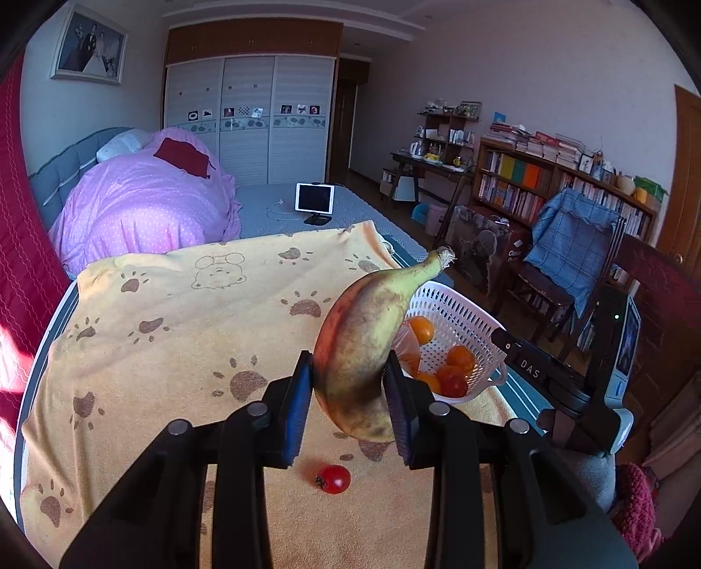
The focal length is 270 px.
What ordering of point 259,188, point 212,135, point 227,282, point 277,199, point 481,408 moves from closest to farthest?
point 481,408 → point 227,282 → point 277,199 → point 259,188 → point 212,135

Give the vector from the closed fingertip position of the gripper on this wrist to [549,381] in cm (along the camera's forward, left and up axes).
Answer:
(1.7, -14.6, -3.2)

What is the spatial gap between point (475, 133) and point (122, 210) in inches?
114.01

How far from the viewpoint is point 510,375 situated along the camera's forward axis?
0.334 metres

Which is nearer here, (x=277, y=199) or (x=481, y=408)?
(x=481, y=408)

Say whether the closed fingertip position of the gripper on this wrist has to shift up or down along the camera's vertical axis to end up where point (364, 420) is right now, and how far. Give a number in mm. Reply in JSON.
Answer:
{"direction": "down", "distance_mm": 24}

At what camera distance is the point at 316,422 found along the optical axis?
0.258 metres

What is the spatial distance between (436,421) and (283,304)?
34.2 centimetres

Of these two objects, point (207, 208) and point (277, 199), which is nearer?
point (207, 208)

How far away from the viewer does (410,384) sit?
9.1cm

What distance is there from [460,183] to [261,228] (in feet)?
5.680

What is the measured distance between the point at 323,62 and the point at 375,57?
6.173 feet

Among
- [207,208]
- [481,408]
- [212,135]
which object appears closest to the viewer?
[481,408]

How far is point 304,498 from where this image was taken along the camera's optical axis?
0.618 feet

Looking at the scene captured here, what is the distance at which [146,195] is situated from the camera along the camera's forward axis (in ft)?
2.691

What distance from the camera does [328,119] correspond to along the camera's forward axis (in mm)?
3236

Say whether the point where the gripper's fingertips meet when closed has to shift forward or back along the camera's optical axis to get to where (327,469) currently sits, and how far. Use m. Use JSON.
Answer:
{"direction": "forward", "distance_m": 0.068}

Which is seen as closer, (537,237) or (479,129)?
(537,237)

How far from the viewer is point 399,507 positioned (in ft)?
0.610

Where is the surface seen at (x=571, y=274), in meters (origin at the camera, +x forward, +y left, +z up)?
(1.202, -1.335, 0.086)

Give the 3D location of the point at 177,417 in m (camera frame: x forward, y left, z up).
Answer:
(0.226, 0.185, -0.139)

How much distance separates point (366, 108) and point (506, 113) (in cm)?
331.5

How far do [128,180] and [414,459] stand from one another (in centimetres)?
140.8

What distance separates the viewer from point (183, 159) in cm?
139.0

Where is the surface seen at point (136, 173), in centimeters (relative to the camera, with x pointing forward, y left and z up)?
(90.0, 101.0, 54.9)

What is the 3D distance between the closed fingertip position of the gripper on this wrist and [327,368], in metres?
0.028

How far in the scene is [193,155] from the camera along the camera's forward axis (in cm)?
152.5
